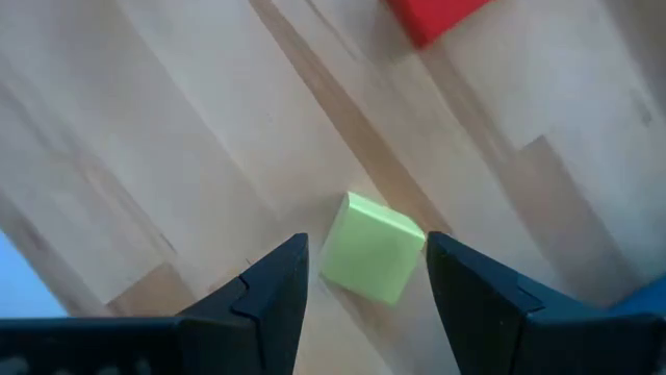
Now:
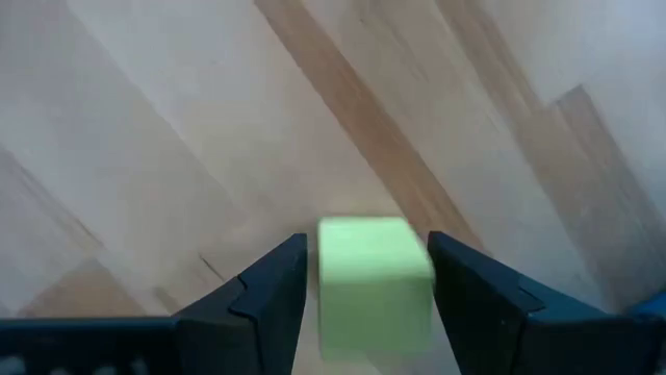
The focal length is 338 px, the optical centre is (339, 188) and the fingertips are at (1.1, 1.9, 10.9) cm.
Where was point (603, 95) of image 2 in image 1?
[561, 143]
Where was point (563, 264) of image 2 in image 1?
[538, 270]
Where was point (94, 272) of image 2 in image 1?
[167, 274]
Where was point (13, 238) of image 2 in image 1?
[110, 244]
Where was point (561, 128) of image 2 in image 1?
[530, 166]
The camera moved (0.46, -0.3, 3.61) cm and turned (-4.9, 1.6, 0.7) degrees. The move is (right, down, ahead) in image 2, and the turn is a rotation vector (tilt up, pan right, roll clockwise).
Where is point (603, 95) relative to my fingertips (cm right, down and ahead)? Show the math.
Match in image 1: (561, 143)
Lens distortion: small
With the camera's turn undone = (561, 143) rotated by (4.9, -1.6, -0.7) degrees = (550, 112)
Disparity in x = 550 - 603 = -53 px
Pixels from centre = 550 - 339 = 211 px
Depth = (focal length · move right - pixels from centre · move ahead) / disparity = (338 · 0.46 - 211 · 3.61) / (-53) = (155.48 - 761.71) / (-53) = -606.23 / (-53) = 11.4 cm
Right of the camera = (x - centre x) · depth / focal length = (603 - 339) · 11.4 / 338 = 8.9 cm
Down from the camera = (y - centre y) · depth / focal length = (95 - 188) · 11.4 / 338 = -3.1 cm
Offset = (right, down, depth) - fingertips = (8.9, -3.1, 11.4) - (1.1, 1.9, 10.9) = (7.8, -5.0, 0.5) cm
If I closed now, would that point be between the fingertips? no
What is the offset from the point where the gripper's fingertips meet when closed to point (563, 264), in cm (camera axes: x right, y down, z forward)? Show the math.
Match in image 1: (538, 270)
Lens distortion: small
With the camera's turn undone = (538, 270) rotated by (4.9, -1.6, -0.7) degrees = (523, 237)
Disparity in x = 523 - 563 = -40 px
Pixels from centre = 523 - 339 = 184 px
Depth = (focal length · move right - pixels from centre · move ahead) / disparity = (338 · 0.46 - 184 · 3.61) / (-40) = (155.48 - 664.24) / (-40) = -508.76 / (-40) = 12.7 cm
Right of the camera = (x - centre x) · depth / focal length = (563 - 339) · 12.7 / 338 = 8.4 cm
Down from the camera = (y - centre y) · depth / focal length = (264 - 188) · 12.7 / 338 = 2.9 cm
Offset = (right, down, depth) - fingertips = (8.4, 2.9, 12.7) - (1.1, 1.9, 10.9) = (7.3, 1.0, 1.8) cm
If I closed now, would that point be between the fingertips? no
